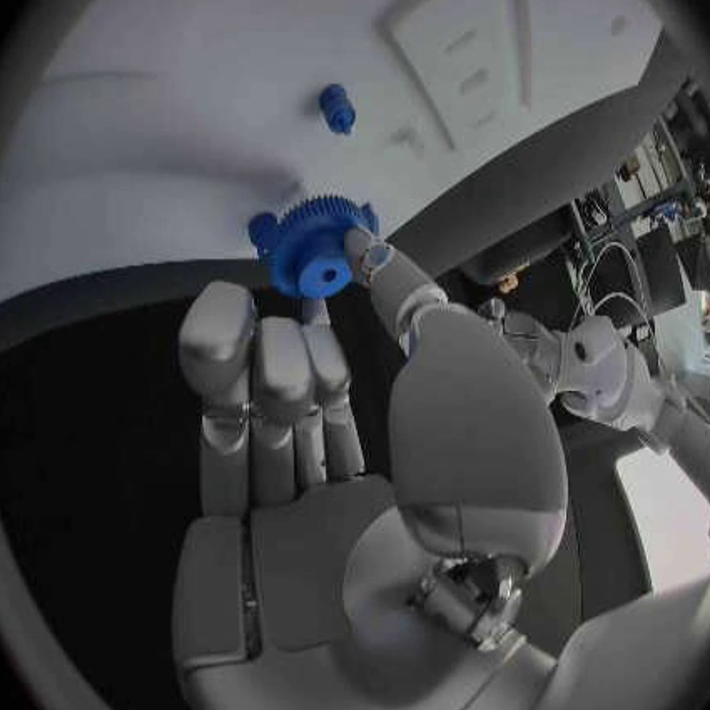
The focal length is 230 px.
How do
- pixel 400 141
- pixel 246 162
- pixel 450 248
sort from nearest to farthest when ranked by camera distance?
pixel 246 162 < pixel 400 141 < pixel 450 248

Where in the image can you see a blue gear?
[318,248]

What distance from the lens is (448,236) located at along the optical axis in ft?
1.14

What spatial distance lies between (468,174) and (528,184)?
0.537ft

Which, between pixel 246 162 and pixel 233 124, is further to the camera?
pixel 246 162

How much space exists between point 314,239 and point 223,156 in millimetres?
59

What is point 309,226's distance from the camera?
103 millimetres

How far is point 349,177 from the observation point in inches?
5.40

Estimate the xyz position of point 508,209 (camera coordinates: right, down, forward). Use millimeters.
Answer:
(265, -202, 303)

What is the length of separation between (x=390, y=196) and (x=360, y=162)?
2.19 inches

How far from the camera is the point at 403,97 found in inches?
3.46

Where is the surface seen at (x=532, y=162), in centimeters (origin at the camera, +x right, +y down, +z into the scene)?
(21.1, -18.5, 17.9)

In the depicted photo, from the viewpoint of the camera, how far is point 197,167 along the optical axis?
0.08 meters

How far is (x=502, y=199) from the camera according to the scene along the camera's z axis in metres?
0.26

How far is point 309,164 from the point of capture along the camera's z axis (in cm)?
11.3

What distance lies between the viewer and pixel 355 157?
0.12m

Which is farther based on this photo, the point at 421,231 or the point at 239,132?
the point at 421,231
